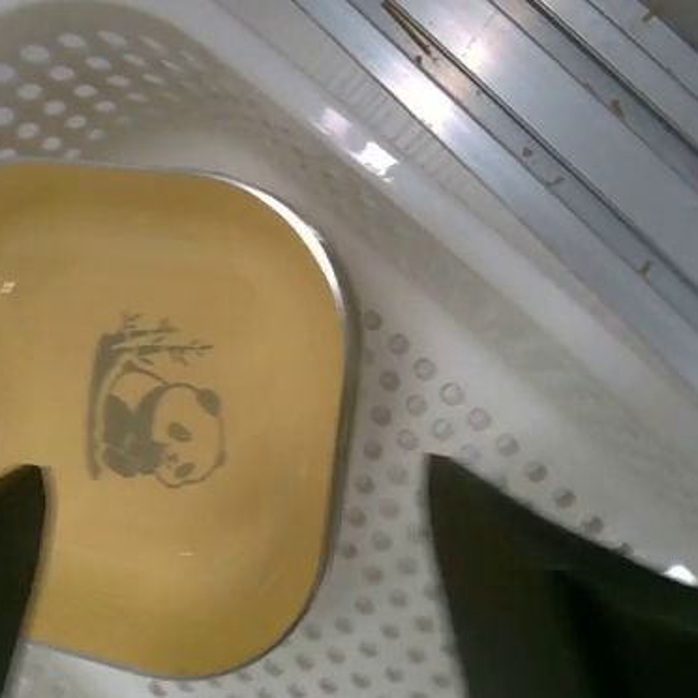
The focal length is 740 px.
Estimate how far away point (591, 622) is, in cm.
7.3
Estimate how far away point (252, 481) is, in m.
0.23
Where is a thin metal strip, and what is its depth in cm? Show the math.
Position in the image: (569, 121)
Edges: (586, 181), (629, 134)
Span in the image = sqrt((629 - 586)**2 + (181 - 134)**2) = 64 px
True span ~ 1.9 cm
Depth = focal length * true span / span in the image = 740 * 1.9 / 64 = 22.0 cm
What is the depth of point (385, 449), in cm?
24.8
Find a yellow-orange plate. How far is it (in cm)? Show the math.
Position in the image: (128, 329)
Edges: (101, 659), (135, 172)
Span in the image = sqrt((135 - 101)**2 + (659 - 172)**2) = 488 px
True span ~ 14.1 cm
Depth = focal length * true span / span in the image = 740 * 14.1 / 488 = 21.4 cm
